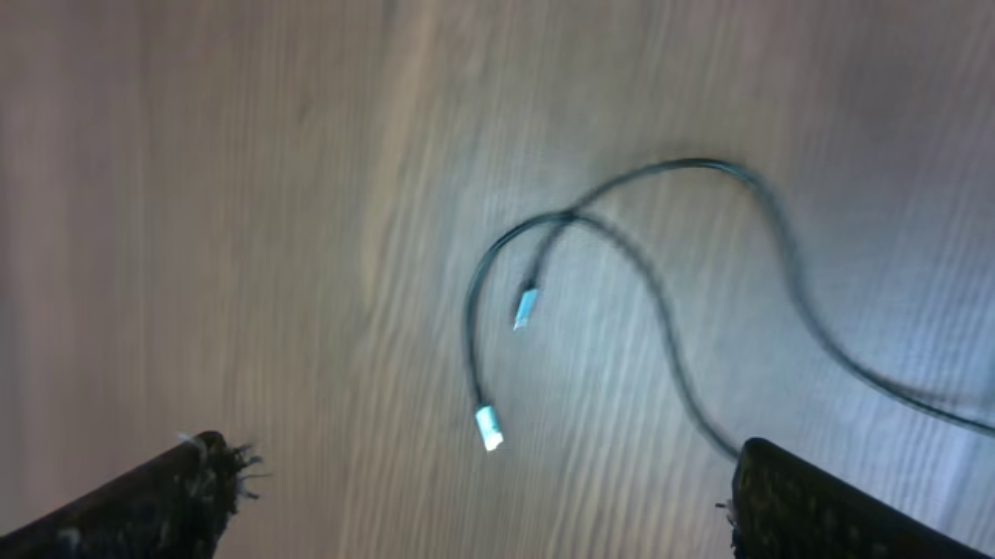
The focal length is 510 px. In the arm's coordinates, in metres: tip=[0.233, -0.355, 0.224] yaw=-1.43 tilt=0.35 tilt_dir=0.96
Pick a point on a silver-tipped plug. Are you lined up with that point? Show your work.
Silver-tipped plug: at (488, 426)
Where the gripper would land: (591, 266)
Gap right in the picture ≈ -0.066 m
Gap up in the picture ≈ -0.116 m
Picture right, in the arm's axes = (cos(yaw), sin(yaw)) = (cos(-1.43), sin(-1.43)) = (0.140, -0.990)
Picture up, in the arm's axes = (-sin(yaw), cos(yaw)) = (0.990, 0.140)
Move = gap right × picture right + gap up × picture up = -0.066 × (0.140, -0.990) + (-0.116) × (0.990, 0.140) = (-0.124, 0.049) m
New position = tip + move = (0.233, -0.355) + (-0.124, 0.049) = (0.109, -0.306) m
Distance to move = √((-0.124)² + 0.049²) = 0.133 m
Lined up (within 0.02 m)? 0.133 ≥ 0.02, so no
